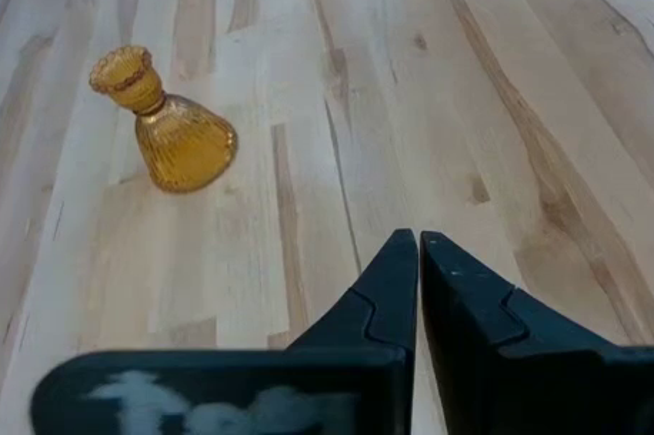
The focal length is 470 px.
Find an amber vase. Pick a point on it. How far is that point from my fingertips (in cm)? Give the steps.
Where the fingertips would meet: at (426, 258), depth ≈ 10.9 cm
Amber vase: at (186, 137), depth ≈ 31.3 cm
Forward = object depth - fingertip depth = 31.3 - 10.9 = 20.4 cm
Right of the fingertips ≈ -14.2 cm
Down from the fingertips ≈ -4.6 cm
Total distance = sqrt(forward^2 + right^2 + down^2) = sqrt(20.4^2 + (-14.2)^2 + (-4.6)^2) = 25.3 cm
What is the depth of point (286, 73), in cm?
37.8
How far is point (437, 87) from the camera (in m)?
0.338
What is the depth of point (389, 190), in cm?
29.8
